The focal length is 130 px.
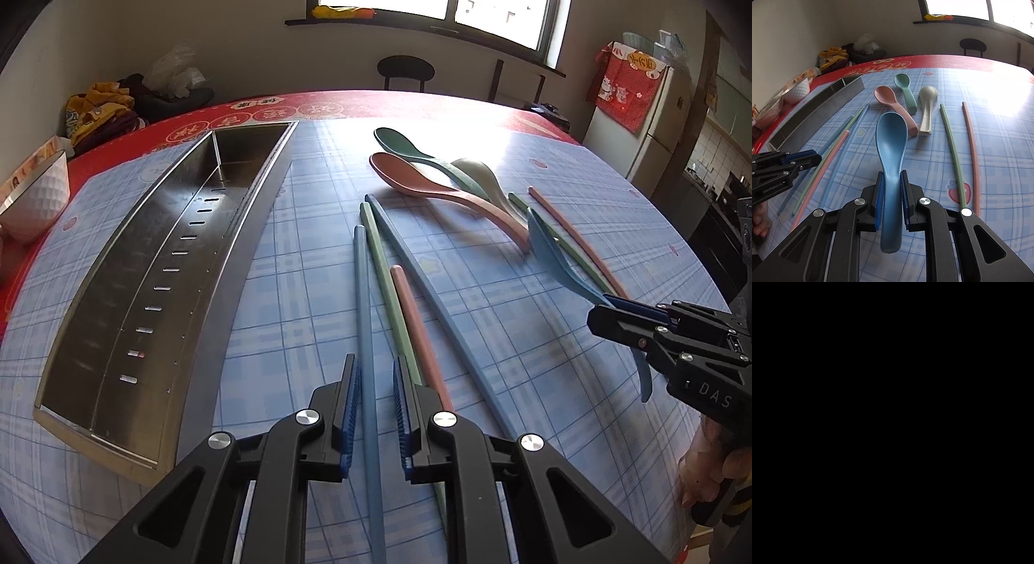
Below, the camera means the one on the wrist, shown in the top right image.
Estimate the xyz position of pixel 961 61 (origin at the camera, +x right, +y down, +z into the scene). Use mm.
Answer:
(251, -290, 378)

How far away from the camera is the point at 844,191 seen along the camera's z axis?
0.144 meters

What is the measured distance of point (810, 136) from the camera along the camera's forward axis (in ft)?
0.780

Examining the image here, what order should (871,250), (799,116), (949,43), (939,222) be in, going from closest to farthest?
(939,222)
(871,250)
(799,116)
(949,43)

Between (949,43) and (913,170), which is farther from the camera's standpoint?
(949,43)

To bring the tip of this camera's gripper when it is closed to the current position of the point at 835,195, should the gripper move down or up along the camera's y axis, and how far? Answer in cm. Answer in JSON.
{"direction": "down", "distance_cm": 2.6}

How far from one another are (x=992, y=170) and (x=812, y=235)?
17.1cm

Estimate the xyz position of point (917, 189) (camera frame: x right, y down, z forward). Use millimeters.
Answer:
(18, 35, 92)

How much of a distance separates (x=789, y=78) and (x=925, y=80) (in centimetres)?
95.7

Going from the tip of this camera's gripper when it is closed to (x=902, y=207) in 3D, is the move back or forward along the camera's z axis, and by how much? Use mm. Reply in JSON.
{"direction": "back", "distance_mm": 35}

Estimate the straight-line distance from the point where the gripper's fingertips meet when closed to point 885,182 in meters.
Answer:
0.022

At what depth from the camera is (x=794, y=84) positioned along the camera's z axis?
49.4cm

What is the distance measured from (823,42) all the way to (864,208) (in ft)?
4.533

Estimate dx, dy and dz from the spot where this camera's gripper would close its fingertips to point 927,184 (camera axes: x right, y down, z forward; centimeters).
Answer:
(3.5, 0.5, 0.2)

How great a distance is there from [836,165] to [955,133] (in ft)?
0.548

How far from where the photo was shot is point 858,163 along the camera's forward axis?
0.169m

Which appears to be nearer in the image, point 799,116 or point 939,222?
point 939,222

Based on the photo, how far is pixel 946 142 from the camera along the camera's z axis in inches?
6.36

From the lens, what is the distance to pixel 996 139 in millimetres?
144

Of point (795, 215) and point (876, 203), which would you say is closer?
point (876, 203)

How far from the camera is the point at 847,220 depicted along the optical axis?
5.9cm

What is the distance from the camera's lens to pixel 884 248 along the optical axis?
7.4 centimetres

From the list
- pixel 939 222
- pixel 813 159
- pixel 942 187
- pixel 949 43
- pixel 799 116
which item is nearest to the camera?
pixel 939 222

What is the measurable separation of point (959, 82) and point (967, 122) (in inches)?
5.94

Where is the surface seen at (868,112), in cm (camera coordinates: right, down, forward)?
(-4.7, -5.5, 24.9)

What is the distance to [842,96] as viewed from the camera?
10.93 inches
